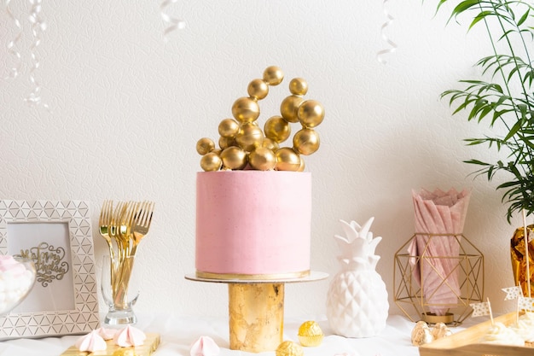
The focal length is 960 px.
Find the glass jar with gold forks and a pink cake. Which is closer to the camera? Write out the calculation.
Glass jar with gold forks: at (122, 256), depth ≈ 151.9 cm
Pink cake: at (252, 224), depth ≈ 133.8 cm
Comparison: 133.8 < 151.9
Closer: pink cake
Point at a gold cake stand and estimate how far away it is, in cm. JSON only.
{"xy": [257, 311], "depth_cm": 136.7}
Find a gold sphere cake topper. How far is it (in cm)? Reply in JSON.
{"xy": [273, 132], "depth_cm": 141.9}
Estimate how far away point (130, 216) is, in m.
1.53
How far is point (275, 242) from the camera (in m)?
1.34
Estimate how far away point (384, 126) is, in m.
1.66
